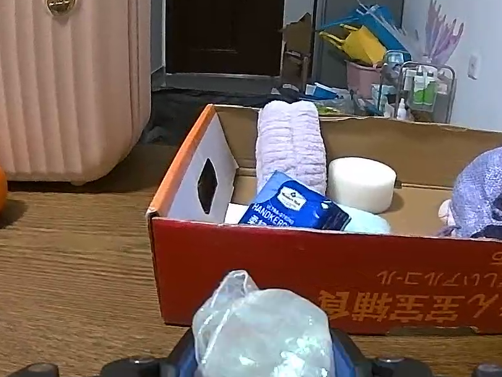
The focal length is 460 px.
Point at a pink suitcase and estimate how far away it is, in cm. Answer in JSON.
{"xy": [7, 48], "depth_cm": 32.9}
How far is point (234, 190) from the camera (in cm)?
41.6
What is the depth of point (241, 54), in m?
4.485
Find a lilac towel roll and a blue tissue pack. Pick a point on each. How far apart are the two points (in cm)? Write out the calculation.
Lilac towel roll: pixel (289, 132), depth ≈ 37.4 cm
Blue tissue pack: pixel (285, 202), depth ≈ 26.7 cm
Offset in the image plane ≈ 6.3 cm
Depth offset = 37.4 - 26.7 = 10.7 cm
Distance = √(offset in the image plane² + depth offset²) = √(6.3² + 10.7²) = 12.4 cm
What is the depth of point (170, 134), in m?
1.202
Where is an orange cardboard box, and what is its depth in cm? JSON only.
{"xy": [409, 280], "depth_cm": 23.5}
